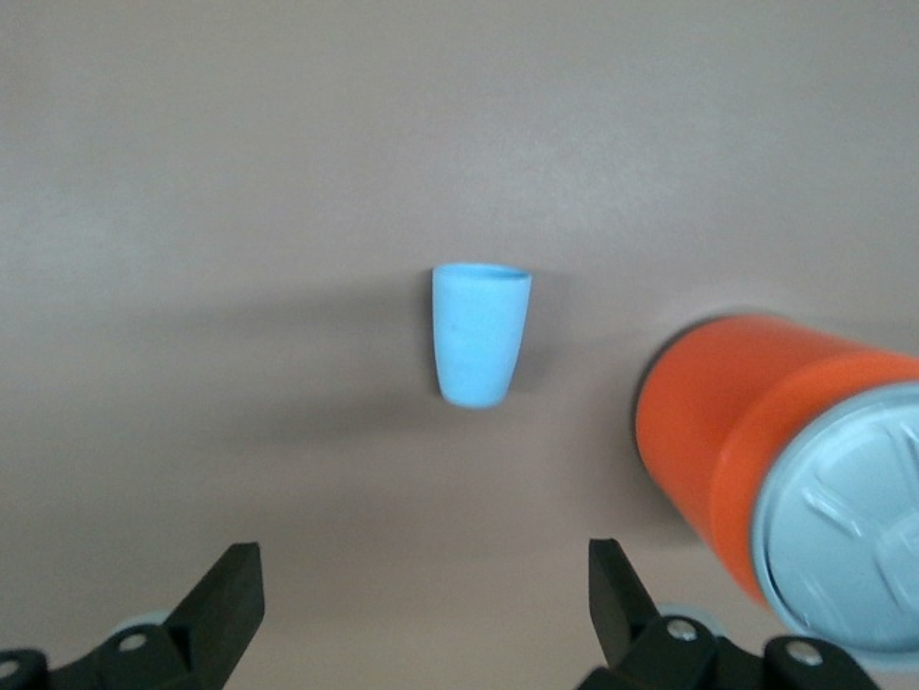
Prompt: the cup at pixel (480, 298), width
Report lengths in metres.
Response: Roughly 0.068 m.

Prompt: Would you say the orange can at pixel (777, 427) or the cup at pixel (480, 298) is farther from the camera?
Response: Looks like the cup.

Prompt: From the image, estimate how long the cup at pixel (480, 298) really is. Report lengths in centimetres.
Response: I'd guess 12.0 cm.

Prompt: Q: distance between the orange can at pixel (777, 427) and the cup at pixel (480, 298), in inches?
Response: 8.1 in

